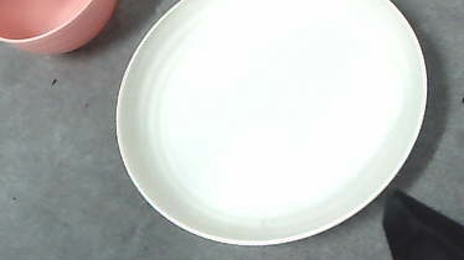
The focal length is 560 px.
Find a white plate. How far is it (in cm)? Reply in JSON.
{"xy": [272, 103], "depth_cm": 37.7}
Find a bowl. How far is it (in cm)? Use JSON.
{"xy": [73, 21], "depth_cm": 41.4}
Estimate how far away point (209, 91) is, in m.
0.395
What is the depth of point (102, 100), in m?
0.433
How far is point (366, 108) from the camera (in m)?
0.352
